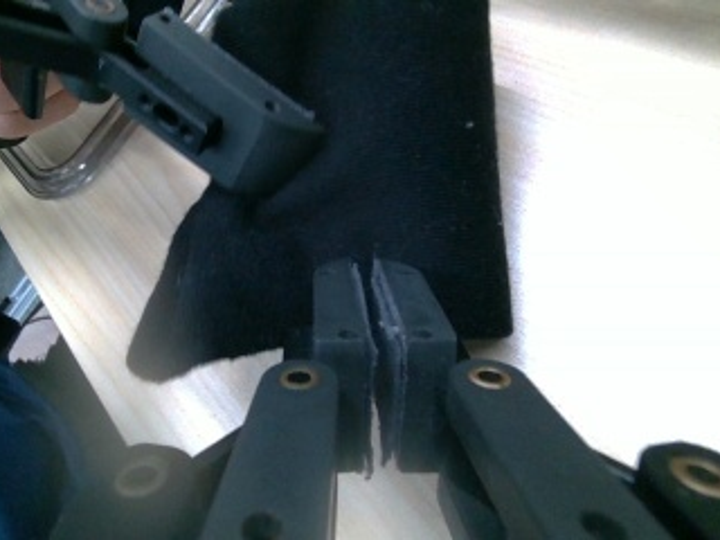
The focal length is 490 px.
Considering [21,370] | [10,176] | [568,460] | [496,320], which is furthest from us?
[21,370]

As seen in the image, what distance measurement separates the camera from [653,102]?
119 millimetres

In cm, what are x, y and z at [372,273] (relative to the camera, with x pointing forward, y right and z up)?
(10.0, 0.2, -0.1)

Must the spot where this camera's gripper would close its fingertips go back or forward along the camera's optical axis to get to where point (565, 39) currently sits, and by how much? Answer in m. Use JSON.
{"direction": "forward", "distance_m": 0.021}

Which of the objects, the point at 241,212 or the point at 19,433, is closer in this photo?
the point at 241,212

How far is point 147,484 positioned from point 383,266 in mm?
59

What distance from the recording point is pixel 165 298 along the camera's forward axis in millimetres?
153

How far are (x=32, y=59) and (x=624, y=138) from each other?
127mm

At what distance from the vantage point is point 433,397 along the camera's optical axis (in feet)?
0.245

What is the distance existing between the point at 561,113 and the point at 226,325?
0.101 m

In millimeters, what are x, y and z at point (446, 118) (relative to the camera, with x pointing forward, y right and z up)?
(118, 20, 36)

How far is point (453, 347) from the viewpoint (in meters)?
0.073

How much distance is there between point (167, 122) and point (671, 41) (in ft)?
0.390

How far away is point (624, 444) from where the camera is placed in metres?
0.099

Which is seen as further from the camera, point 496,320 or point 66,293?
point 66,293

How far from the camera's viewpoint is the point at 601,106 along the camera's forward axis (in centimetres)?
12.4

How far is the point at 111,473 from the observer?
0.052m

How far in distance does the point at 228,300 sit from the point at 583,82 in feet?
0.346

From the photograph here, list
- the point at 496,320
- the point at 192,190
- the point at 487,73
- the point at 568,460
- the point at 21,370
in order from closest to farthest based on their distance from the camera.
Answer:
the point at 568,460 < the point at 496,320 < the point at 487,73 < the point at 192,190 < the point at 21,370

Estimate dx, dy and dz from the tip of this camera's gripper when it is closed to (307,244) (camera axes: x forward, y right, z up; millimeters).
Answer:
(3, -12, 12)

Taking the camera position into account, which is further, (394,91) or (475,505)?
(394,91)

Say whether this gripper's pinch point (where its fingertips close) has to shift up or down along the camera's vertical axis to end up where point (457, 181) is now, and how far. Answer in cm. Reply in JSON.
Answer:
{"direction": "up", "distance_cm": 2.4}

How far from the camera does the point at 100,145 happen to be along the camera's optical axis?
0.635 ft

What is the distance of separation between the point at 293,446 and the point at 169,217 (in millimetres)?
136

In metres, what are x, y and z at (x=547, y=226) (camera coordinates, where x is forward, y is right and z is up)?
(0.119, 0.044, 0.010)

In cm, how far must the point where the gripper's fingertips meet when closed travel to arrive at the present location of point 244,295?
2.9

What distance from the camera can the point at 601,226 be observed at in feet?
0.375
